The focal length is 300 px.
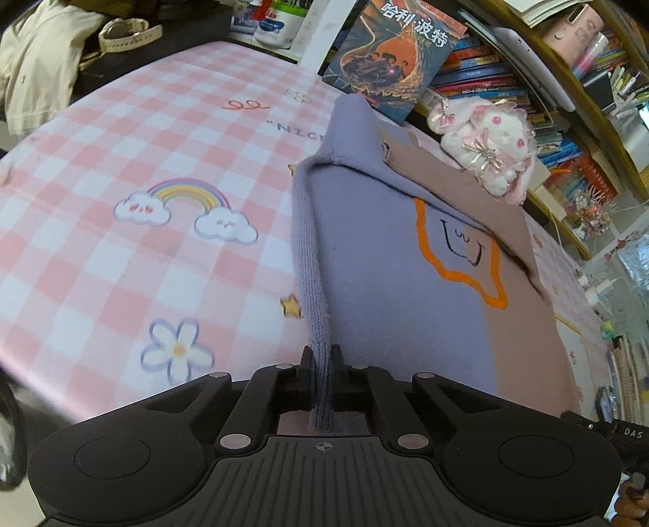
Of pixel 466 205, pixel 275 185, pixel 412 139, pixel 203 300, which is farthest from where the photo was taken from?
pixel 412 139

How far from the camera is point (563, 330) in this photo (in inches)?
14.69

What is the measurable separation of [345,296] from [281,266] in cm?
4.8

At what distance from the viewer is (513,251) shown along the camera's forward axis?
0.353m

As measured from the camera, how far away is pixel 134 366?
12.8cm

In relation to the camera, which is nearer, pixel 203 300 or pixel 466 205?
pixel 203 300

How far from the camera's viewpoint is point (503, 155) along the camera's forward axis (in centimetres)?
44.8

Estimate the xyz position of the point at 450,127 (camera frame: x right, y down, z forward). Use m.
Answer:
(0.227, -0.279, 0.472)

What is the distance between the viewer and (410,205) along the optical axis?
306 millimetres

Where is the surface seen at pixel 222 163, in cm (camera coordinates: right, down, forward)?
(-8.7, -9.8, 23.2)

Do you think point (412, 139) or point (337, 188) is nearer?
point (337, 188)

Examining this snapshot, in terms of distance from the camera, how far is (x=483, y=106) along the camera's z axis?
0.432 metres

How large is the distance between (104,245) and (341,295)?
157mm

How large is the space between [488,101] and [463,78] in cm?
9.9

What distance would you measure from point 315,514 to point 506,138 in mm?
586

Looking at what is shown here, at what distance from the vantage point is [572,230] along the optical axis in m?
0.655

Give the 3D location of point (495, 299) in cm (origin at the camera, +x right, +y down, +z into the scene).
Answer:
(17.0, 2.0, 26.9)

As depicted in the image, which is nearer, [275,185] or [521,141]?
[275,185]

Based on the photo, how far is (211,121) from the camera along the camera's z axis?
26.0 cm

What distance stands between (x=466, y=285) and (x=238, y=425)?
0.248 meters

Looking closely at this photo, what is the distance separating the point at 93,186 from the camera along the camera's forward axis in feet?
0.542

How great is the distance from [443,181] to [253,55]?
1.282 ft

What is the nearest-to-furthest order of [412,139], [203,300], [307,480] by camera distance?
1. [307,480]
2. [203,300]
3. [412,139]
